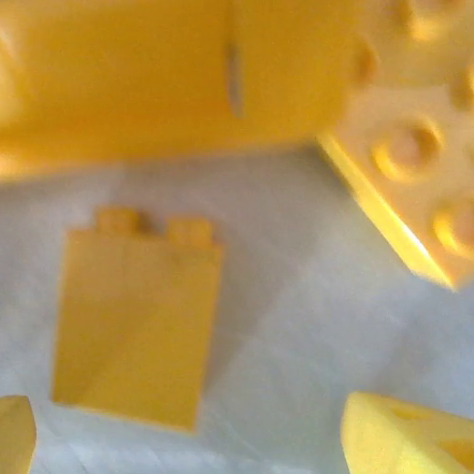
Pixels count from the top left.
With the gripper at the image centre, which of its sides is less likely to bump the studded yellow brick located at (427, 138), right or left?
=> left
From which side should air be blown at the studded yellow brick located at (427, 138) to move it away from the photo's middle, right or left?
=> left
